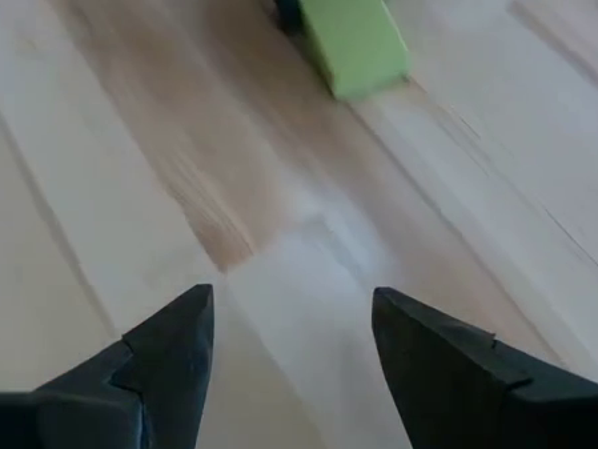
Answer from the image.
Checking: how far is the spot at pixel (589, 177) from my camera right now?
16.2 cm

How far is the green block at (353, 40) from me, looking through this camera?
17.4 cm

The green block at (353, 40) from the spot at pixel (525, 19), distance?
6.8 cm

